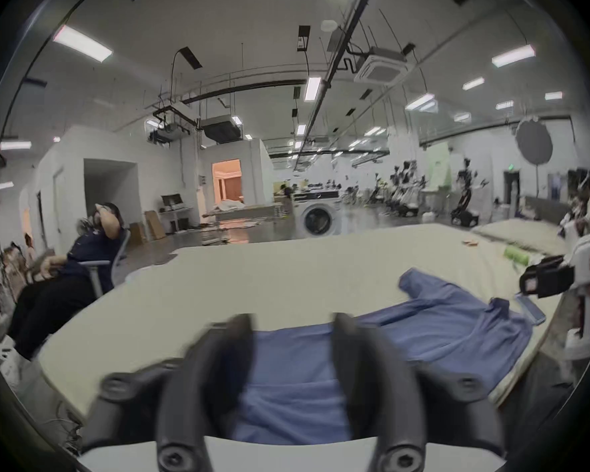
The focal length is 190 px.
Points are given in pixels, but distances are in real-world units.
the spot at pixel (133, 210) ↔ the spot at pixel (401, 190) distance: 794 cm.
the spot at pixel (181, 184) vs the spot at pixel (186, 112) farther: The spot at pixel (181, 184).
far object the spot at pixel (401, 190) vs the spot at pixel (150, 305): The spot at pixel (401, 190).
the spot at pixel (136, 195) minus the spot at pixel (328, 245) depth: 307 cm.
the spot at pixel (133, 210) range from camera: 417 cm.
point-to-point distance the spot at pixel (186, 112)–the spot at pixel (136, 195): 273 cm.
